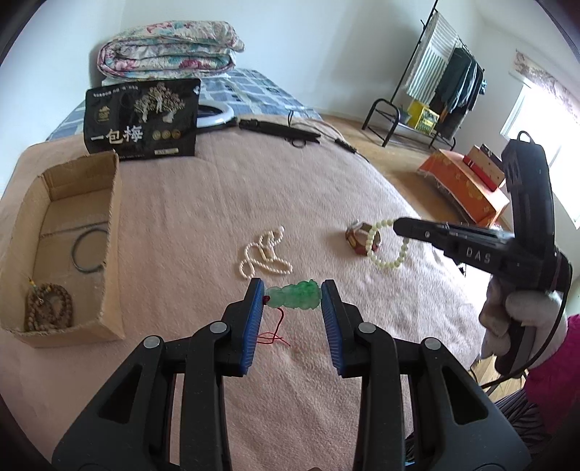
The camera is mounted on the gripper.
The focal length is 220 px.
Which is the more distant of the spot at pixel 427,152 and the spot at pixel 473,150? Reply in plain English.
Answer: The spot at pixel 427,152 lies farther out.
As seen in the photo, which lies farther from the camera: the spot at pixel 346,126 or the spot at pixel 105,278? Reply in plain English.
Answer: It would be the spot at pixel 346,126.
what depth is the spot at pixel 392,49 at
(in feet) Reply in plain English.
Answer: I'd say 4.8 ft.
